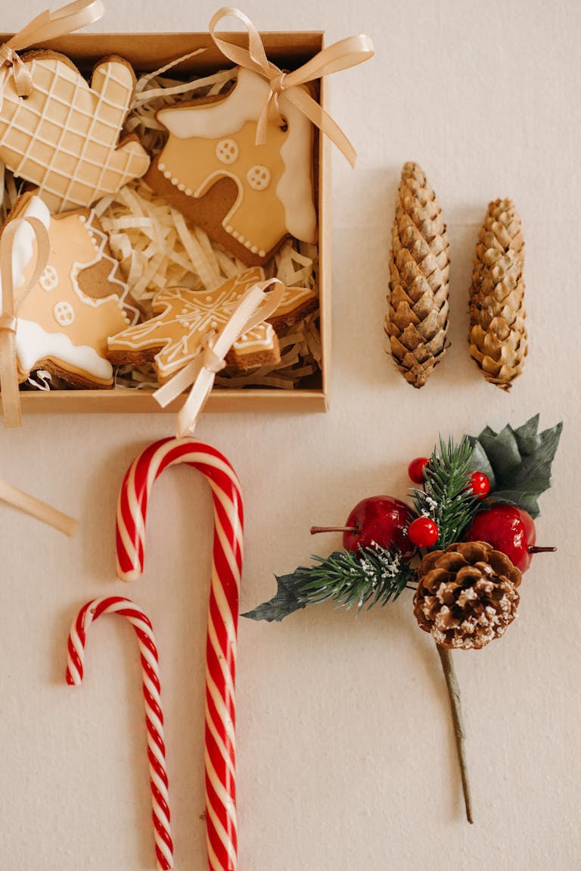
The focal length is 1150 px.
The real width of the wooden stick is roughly 4 mm.
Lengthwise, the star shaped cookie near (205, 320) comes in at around 96 mm.
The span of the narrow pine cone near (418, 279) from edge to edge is 27 mm.
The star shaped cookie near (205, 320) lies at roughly 520 mm from the camera.
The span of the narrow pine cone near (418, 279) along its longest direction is 104 mm.
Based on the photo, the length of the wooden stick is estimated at 84 mm.
